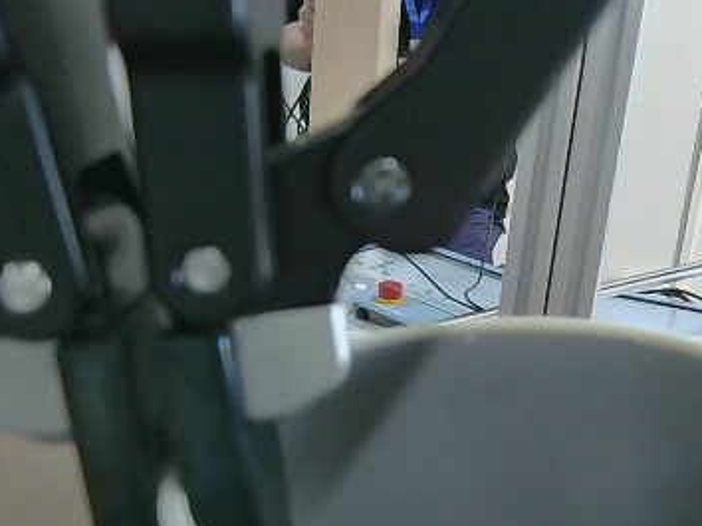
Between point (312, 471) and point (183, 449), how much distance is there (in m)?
0.035

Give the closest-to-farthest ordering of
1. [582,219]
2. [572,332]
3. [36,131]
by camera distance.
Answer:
[36,131]
[572,332]
[582,219]

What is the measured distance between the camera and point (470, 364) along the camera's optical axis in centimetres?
12.8

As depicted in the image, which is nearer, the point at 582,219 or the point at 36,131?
the point at 36,131

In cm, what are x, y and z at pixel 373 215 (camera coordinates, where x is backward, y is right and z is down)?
(-8.7, 0.2, -0.4)

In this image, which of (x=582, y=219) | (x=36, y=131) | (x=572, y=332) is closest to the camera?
(x=36, y=131)

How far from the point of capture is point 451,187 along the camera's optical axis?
3.38 inches

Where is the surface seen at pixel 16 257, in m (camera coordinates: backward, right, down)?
(-0.089, -0.031, 0.000)

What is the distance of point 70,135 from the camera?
3.64 inches

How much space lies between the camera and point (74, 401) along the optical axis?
0.092 m

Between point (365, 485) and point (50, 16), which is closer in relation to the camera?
point (50, 16)

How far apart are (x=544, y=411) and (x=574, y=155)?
0.447 meters

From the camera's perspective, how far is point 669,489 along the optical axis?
12.3 centimetres

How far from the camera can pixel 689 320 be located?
1.086m

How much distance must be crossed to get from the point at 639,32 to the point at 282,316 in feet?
1.598

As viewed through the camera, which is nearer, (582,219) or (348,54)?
(582,219)

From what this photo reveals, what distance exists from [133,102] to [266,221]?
0.015m

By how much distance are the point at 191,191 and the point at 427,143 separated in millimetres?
22

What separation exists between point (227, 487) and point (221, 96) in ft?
0.129

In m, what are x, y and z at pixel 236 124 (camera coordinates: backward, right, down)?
(-0.084, -0.010, -0.012)

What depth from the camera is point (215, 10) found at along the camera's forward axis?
0.264 feet

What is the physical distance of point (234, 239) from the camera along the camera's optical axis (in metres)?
0.086

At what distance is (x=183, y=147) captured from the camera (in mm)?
84
